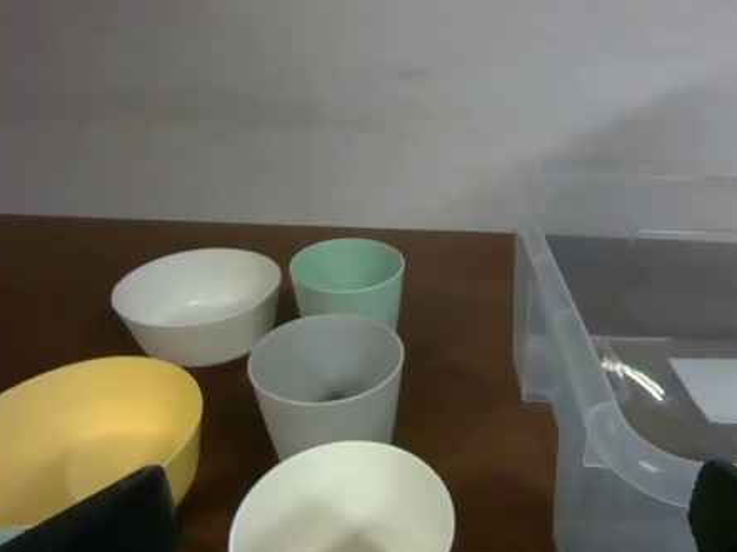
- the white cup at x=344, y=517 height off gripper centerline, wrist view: down by 0.113 m
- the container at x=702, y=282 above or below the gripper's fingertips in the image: above
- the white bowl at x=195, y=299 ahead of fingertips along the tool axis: 0.335 m
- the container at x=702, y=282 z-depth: 0.415 m
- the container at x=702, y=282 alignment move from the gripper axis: right by 0.201 m, then down by 0.098 m
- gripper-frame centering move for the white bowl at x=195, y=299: left by 0.205 m, then down by 0.125 m
